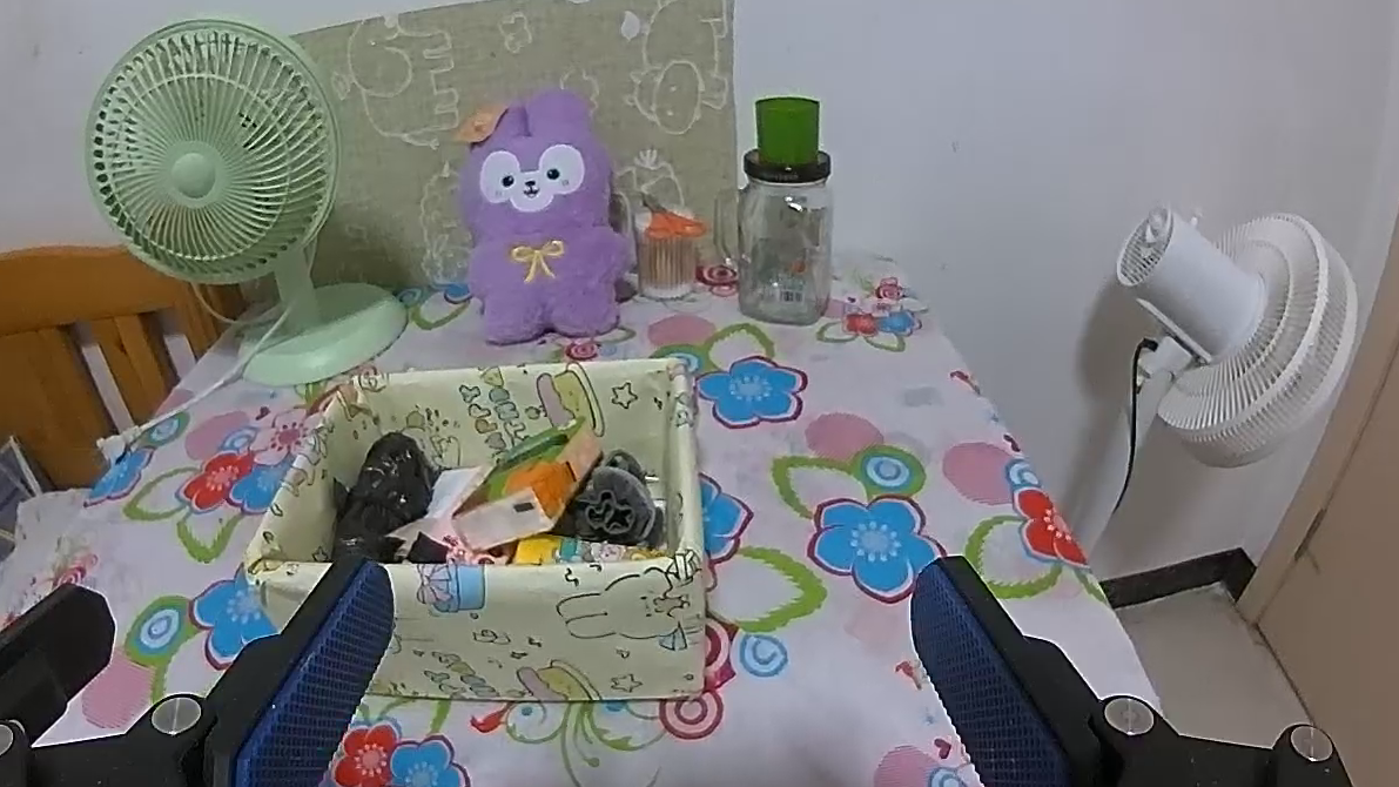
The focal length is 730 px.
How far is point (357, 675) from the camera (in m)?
0.097
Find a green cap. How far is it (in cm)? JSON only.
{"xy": [788, 122], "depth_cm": 53.7}
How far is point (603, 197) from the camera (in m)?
0.615
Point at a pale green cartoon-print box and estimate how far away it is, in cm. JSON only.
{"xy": [619, 626], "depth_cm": 27.5}
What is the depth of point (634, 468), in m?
0.407
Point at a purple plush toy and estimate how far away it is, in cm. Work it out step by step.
Location: (535, 186)
Edges: (467, 222), (609, 210)
Size in pixels = √((609 - 467)² + (222 - 210)²) = 143 px
Real size ≈ 12.4 cm
Depth = focal length × real size / size in pixels = 730 × 12.4 / 143 = 63.3 cm
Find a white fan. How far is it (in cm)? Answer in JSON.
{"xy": [1258, 308], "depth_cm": 53.9}
